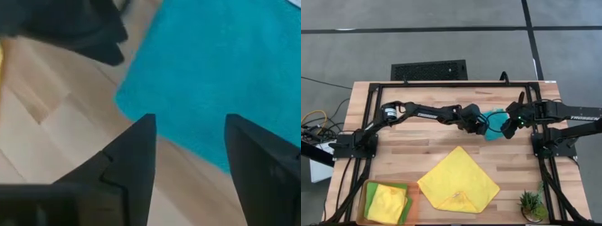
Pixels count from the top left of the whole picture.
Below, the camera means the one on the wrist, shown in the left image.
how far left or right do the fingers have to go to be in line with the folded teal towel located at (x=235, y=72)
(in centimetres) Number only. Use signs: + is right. 5.0
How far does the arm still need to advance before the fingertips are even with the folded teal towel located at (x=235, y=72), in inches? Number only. 5.4
